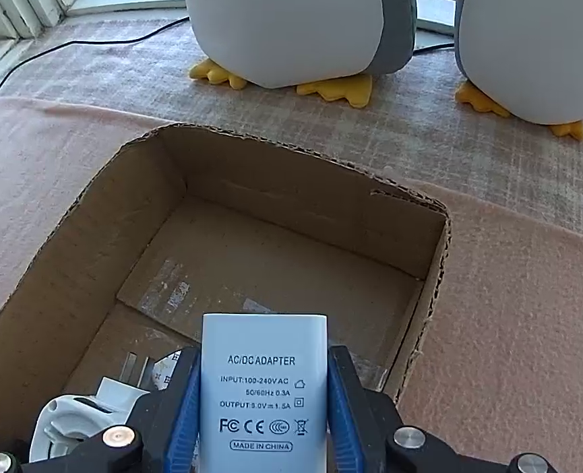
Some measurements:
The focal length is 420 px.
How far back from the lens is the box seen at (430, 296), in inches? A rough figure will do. Maybe 6 in.
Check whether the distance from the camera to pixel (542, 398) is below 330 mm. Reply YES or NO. YES.
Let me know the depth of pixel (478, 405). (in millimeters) About 176 mm from the camera.
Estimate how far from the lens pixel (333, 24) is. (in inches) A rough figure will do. 10 in.
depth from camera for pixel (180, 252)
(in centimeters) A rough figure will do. Estimated at 23 cm.
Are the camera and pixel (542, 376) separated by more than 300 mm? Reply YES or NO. NO.
